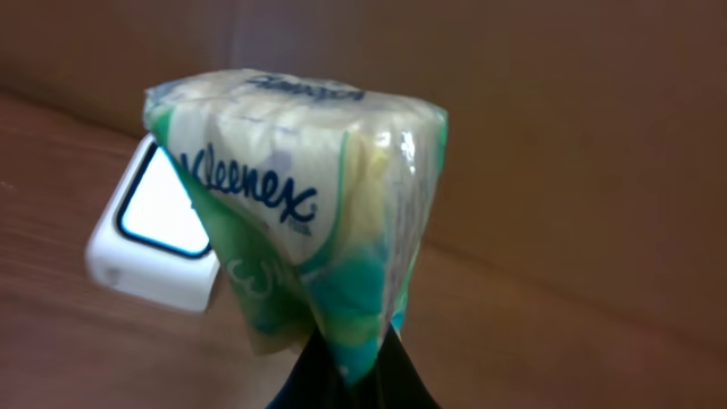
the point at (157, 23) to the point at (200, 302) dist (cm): 21.0
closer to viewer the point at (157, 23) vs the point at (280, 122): point at (280, 122)
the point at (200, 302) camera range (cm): 28.8
